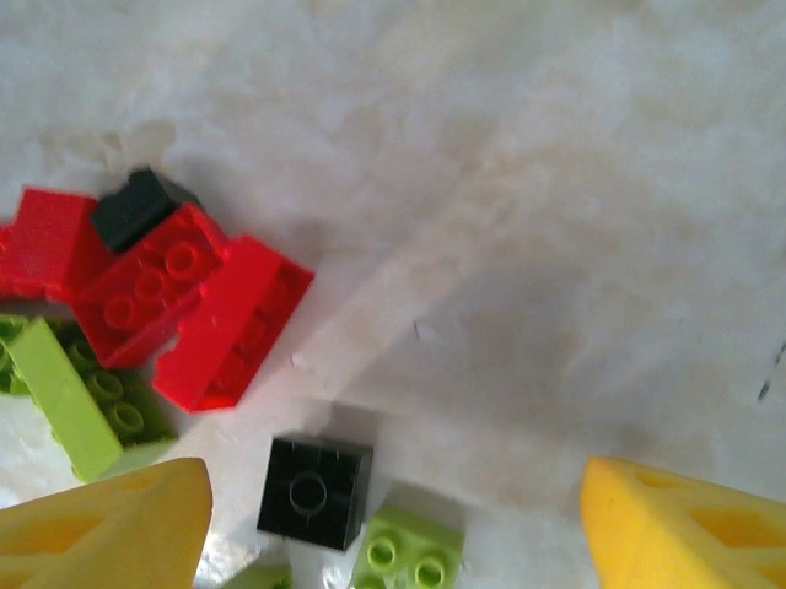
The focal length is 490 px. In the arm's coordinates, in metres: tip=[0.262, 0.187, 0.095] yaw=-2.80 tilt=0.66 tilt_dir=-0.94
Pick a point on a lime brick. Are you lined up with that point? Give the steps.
Lime brick: pixel (405, 555)
Where the gripper would land, going straight down: (446, 438)
Error right in the picture ≈ -0.011 m
Error up in the picture ≈ -0.035 m
Picture right, in the arm's axes = (cos(yaw), sin(yaw)) = (cos(-2.80), sin(-2.80)) = (-0.942, -0.335)
Picture up, in the arm's axes = (-sin(yaw), cos(yaw)) = (0.335, -0.942)
Move = error right × picture right + error up × picture up = -0.011 × (-0.942, -0.335) + (-0.035) × (0.335, -0.942) = (-0.001, 0.037) m
Target = tip + move = (0.262, 0.187) + (-0.001, 0.037) = (0.261, 0.224) m
Distance to move = √((-0.001)² + 0.037²) = 0.037 m
Lined up (within 0.02 m)? 0.037 ≥ 0.02, so no
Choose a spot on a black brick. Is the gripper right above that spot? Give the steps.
Black brick: pixel (315, 491)
Where the gripper would land, going straight down: (446, 438)
Error right in the picture ≈ -0.042 m
Error up in the picture ≈ -0.016 m
Picture right, in the arm's axes = (cos(yaw), sin(yaw)) = (cos(-2.80), sin(-2.80)) = (-0.942, -0.335)
Picture up, in the arm's axes = (-sin(yaw), cos(yaw)) = (0.335, -0.942)
Move = error right × picture right + error up × picture up = -0.042 × (-0.942, -0.335) + (-0.016) × (0.335, -0.942) = (0.034, 0.029) m
Target = tip + move = (0.262, 0.187) + (0.034, 0.029) = (0.296, 0.216) m
Distance to move = √(0.034² + 0.029²) = 0.045 m
Lined up (within 0.02 m)? 0.045 ≥ 0.02, so no
